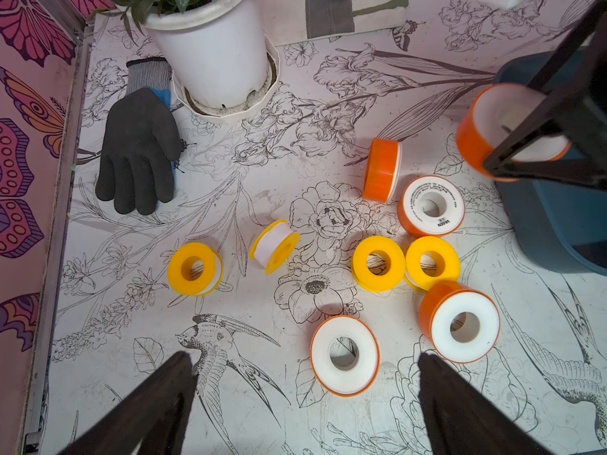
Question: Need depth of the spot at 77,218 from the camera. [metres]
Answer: approximately 0.363 metres

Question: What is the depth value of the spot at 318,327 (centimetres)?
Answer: approximately 28.0 centimetres

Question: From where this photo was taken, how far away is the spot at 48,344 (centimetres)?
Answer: approximately 32.6 centimetres

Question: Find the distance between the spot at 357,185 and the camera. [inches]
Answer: approximately 13.4 inches

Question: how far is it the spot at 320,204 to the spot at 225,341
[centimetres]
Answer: approximately 19.5 centimetres

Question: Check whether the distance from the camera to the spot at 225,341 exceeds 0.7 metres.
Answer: no

